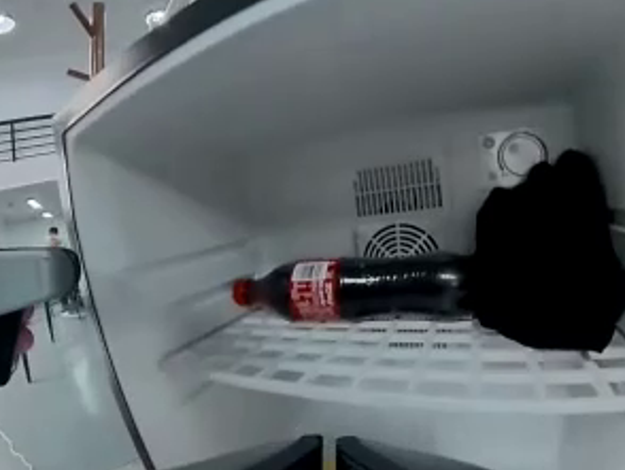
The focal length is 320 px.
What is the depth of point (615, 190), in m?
0.18
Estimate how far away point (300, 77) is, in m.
0.17
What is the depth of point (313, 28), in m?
0.12
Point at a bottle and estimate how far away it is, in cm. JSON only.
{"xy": [428, 286], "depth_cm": 25.5}
